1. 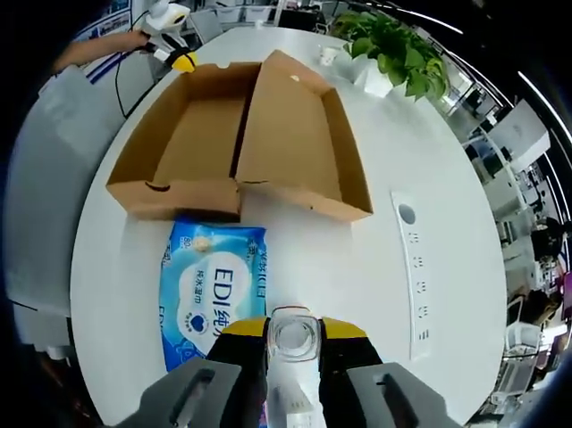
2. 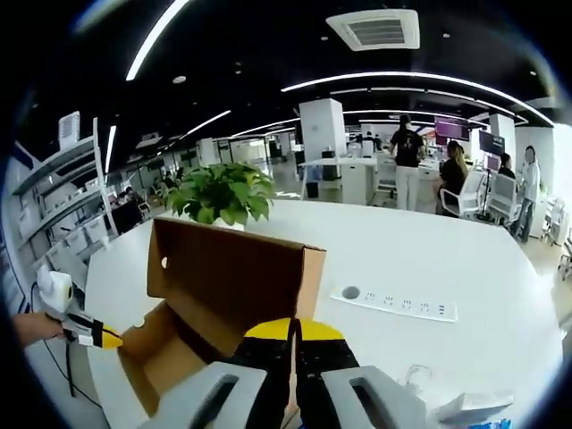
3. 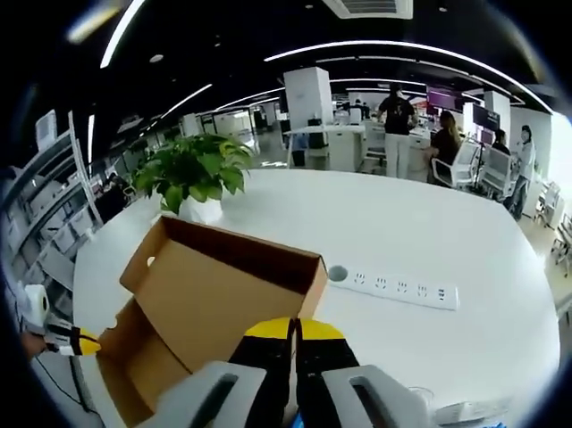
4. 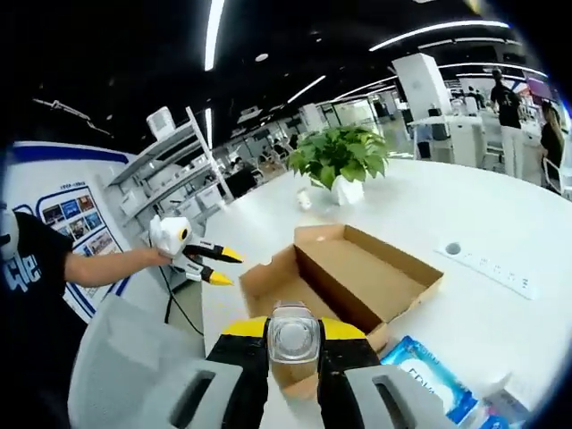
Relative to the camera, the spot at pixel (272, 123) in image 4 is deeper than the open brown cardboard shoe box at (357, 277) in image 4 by 523 centimetres.
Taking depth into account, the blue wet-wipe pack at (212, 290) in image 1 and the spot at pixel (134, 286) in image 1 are 12 centimetres apart.
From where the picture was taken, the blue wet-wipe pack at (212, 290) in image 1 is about 16 centimetres away.
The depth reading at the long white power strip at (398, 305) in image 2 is 33 centimetres.
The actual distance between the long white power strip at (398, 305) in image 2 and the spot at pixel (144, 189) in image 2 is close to 640 centimetres.
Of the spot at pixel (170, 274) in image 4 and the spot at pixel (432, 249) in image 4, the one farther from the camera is the spot at pixel (170, 274) in image 4.
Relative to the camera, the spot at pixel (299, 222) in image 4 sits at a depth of 75 centimetres.
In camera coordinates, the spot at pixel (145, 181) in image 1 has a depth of 13 centimetres.
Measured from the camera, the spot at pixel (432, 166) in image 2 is 221 centimetres away.
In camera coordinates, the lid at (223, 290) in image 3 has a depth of 19 centimetres.
